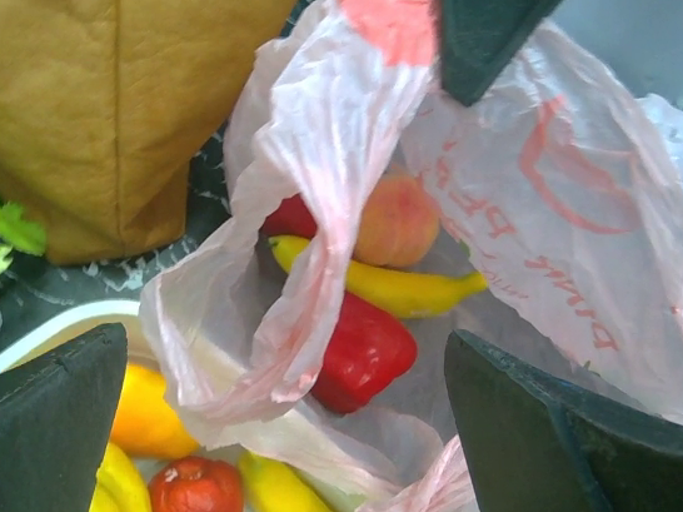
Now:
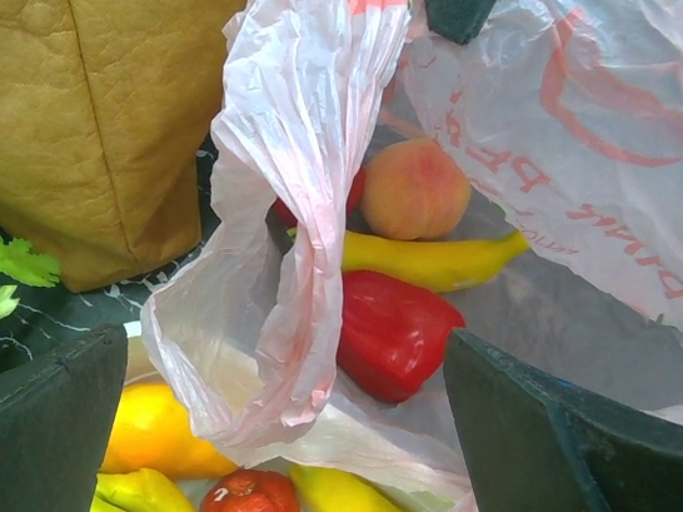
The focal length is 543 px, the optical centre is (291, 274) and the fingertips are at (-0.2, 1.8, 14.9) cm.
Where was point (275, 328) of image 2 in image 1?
[277, 316]
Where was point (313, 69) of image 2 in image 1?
[349, 105]
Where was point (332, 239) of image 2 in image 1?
[344, 247]
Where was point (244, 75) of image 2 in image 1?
[290, 99]
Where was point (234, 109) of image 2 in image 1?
[279, 126]
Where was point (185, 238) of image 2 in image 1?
[170, 230]
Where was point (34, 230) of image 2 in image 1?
[27, 199]
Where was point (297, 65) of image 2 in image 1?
[334, 99]
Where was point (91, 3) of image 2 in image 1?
[137, 2]
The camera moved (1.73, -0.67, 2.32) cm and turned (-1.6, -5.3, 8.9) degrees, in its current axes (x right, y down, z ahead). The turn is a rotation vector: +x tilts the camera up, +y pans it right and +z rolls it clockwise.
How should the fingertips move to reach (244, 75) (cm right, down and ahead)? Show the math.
In image 1: (290, 99)
Lens distortion: small
With the camera's turn undone = (290, 99) rotated by (1.6, 5.3, -8.9) degrees = (312, 80)
Shift in x = 312 - 244 = 68 px
Pixels from centre = 312 - 291 = 21 px
Depth = (focal length · move right - pixels from centre · move ahead) / shift = (543 · 1.73 - 21 · 2.32) / 68 = (939.39 - 48.72) / 68 = 890.67 / 68 = 13.1 cm
Right of the camera = (x - centre x) · depth / focal length = (244 - 291) · 13.1 / 543 = -1.1 cm
Down from the camera = (y - centre y) · depth / focal length = (75 - 274) · 13.1 / 543 = -4.8 cm
From the fingertips = (right, down, depth) - fingertips = (-1.1, -4.8, 13.1) - (-0.2, 1.8, 14.9) = (-0.9, -6.6, -1.8) cm
Between the fingers? no
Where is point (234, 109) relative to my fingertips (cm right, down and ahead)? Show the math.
In image 1: (279, 126)
Lens distortion: small
With the camera's turn undone = (279, 126) rotated by (1.6, 5.3, -8.9) degrees = (305, 109)
Shift in x = 305 - 234 = 71 px
Pixels from centre = 305 - 291 = 14 px
Depth = (focal length · move right - pixels from centre · move ahead) / shift = (543 · 1.73 - 14 · 2.32) / 71 = (939.39 - 32.48) / 71 = 906.91 / 71 = 12.8 cm
Right of the camera = (x - centre x) · depth / focal length = (234 - 291) · 12.8 / 543 = -1.3 cm
Down from the camera = (y - centre y) · depth / focal length = (109 - 274) · 12.8 / 543 = -3.9 cm
From the fingertips = (right, down, depth) - fingertips = (-1.3, -3.9, 12.8) - (-0.2, 1.8, 14.9) = (-1.1, -5.7, -2.1) cm
Between the fingers? no
